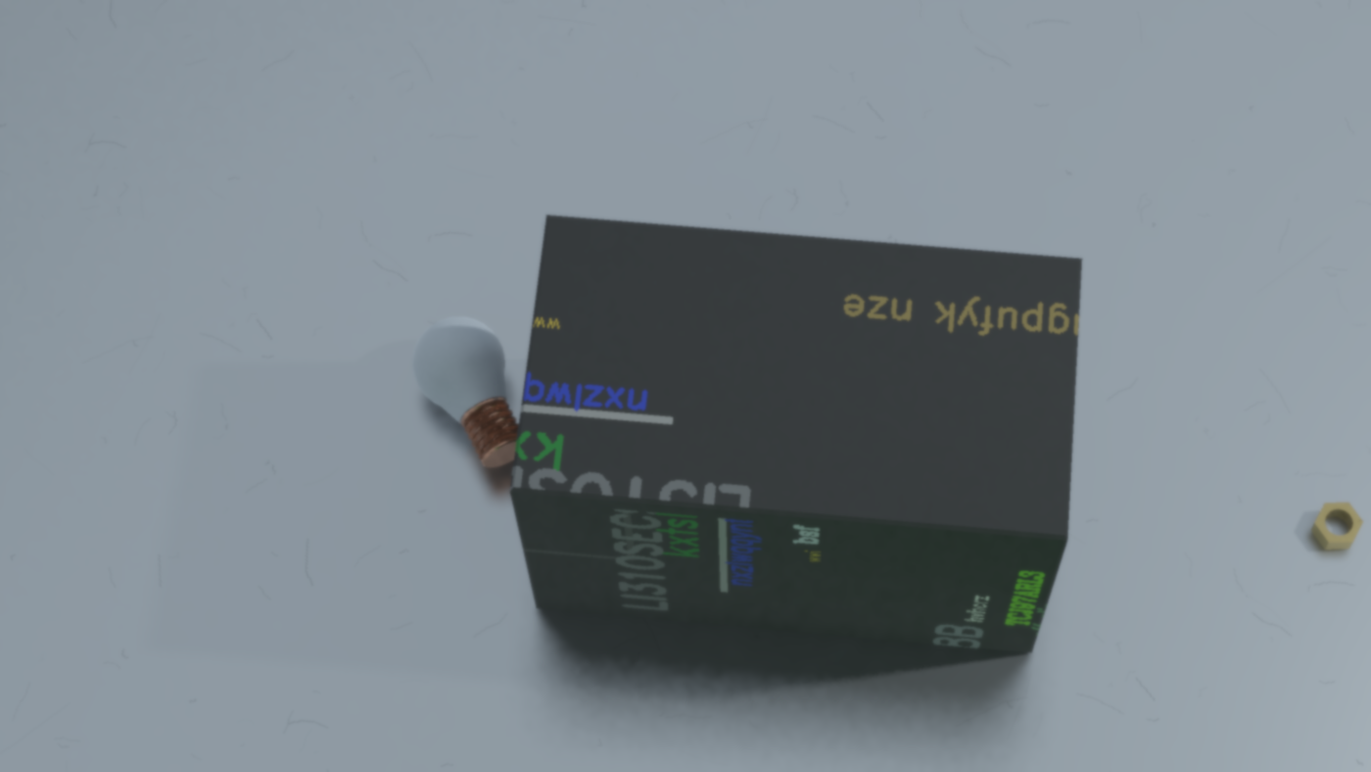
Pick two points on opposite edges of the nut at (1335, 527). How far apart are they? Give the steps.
Actual size ≈ 1.2 cm
Endpoints: (1325, 549), (1349, 501)
Size in the image = √((1349 − 1325)² + (549 − 501)²) = 54 px
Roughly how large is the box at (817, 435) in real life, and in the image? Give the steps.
Actual size ≈ 11.2 cm
Endpoints: (520, 411), (1071, 456)
Size in the image = √((1071 − 520)² + (456 − 411)²) = 553 px
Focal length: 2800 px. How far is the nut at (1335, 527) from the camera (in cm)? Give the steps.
Depth = focal length × actual size ÷ size in the image = 2800 × 1.2 ÷ 54 = 62.2 cm
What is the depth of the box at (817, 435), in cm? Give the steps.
Depth = focal length × actual size ÷ size in the image = 2800 × 11.2 ÷ 553 = 56.7 cm
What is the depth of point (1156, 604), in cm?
63.4
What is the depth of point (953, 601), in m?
0.601
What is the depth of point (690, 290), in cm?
58.1
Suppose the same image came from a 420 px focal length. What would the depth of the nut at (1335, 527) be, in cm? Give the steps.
Depth = focal length × actual size ÷ size in the image = 420 × 1.2 ÷ 54 = 9.3 cm
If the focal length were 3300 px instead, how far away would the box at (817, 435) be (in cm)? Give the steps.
Depth = focal length × actual size ÷ size in the image = 3300 × 11.2 ÷ 553 = 66.8 cm
